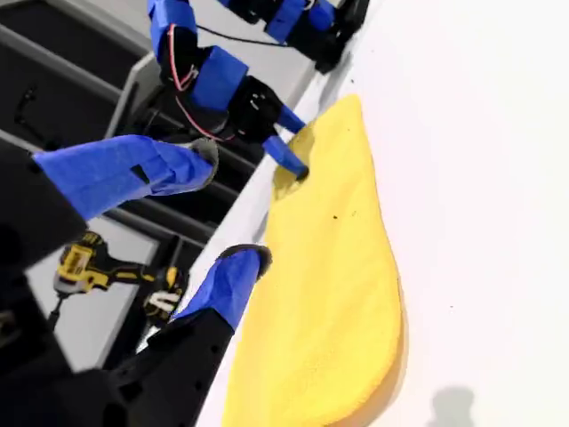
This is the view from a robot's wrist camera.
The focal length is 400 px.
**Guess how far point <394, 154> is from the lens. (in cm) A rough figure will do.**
29

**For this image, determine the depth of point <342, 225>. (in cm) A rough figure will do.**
31

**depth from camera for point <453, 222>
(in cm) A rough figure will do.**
20

